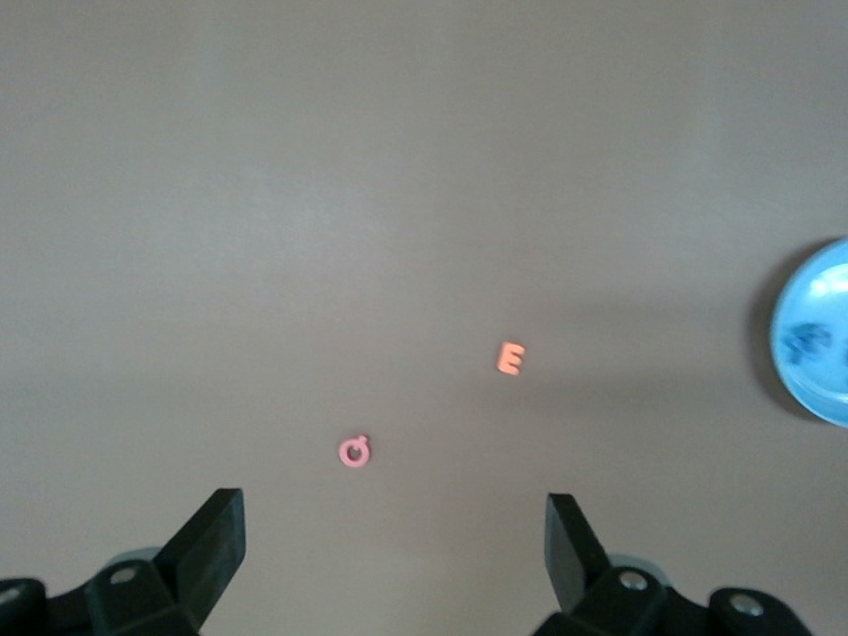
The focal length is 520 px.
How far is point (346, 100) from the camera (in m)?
0.521
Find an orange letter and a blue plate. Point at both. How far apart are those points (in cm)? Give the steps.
Orange letter: at (510, 361), depth ≈ 54.1 cm
Blue plate: at (811, 312), depth ≈ 51.3 cm
Offset in the image plane ≈ 30.4 cm
Depth offset = 54.1 - 51.3 = 2.8 cm
Distance = sqrt(offset in the image plane^2 + depth offset^2) = sqrt(30.4^2 + 2.8^2) = 30.5 cm
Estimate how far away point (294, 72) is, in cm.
52.1
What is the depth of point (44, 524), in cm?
60.0
